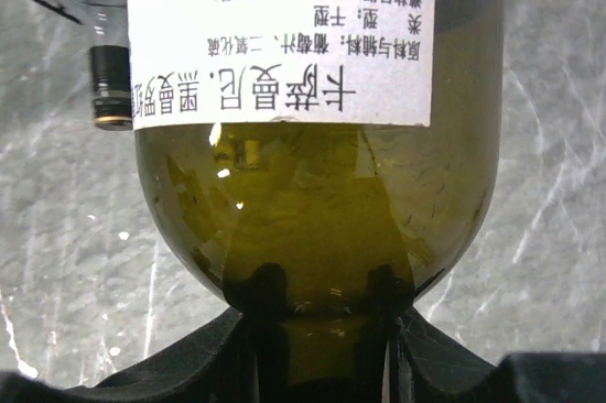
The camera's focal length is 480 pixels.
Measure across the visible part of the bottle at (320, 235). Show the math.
Real span: about 6.4 cm
Edge pixels: (162, 235), (474, 235)
Span in the image = 474 - 162 = 312 px
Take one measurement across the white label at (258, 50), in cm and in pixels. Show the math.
Real span: about 5.5 cm
Edge pixels: (131, 50), (431, 50)
Span in the image = 431 - 131 = 300 px
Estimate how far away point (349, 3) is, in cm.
7.6
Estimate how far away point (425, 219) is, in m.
0.09
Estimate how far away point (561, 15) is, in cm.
33.8
